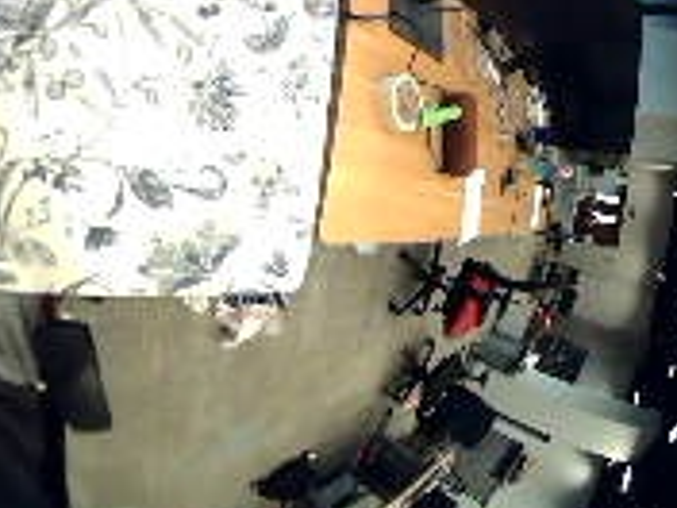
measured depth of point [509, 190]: 112 cm
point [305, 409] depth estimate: 223 cm
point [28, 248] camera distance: 18 cm
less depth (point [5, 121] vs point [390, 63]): point [5, 121]
